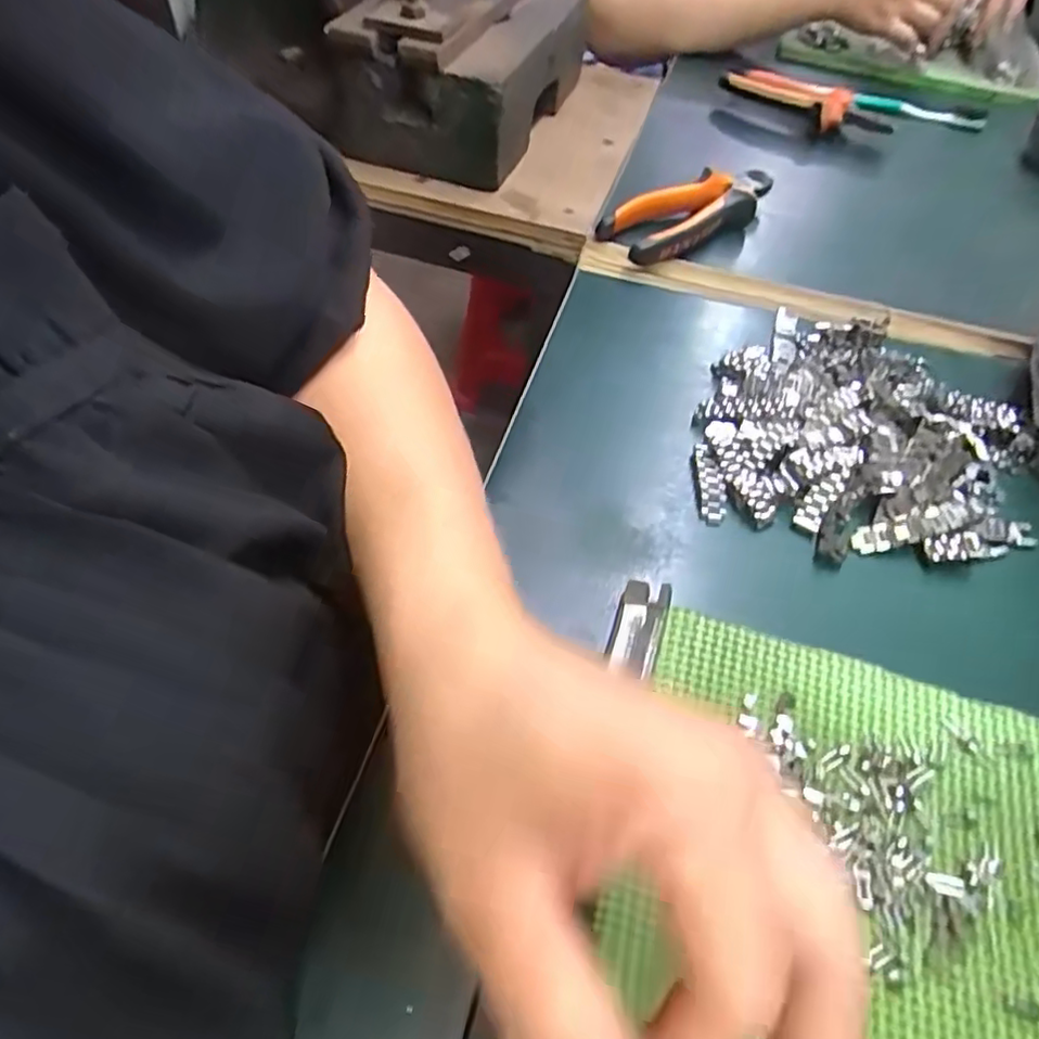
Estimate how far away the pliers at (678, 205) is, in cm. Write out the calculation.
Edge pixels: (599, 240), (768, 174)
Actual span across the view ≈ 12.9 cm
Span in pixels = √((768 - 599)² + (240 - 174)²) = 181 px
Focal length ≈ 680 px
Distance = focal length · actual span / span in pixels = 680 · 12.9 / 181 = 48.5 cm
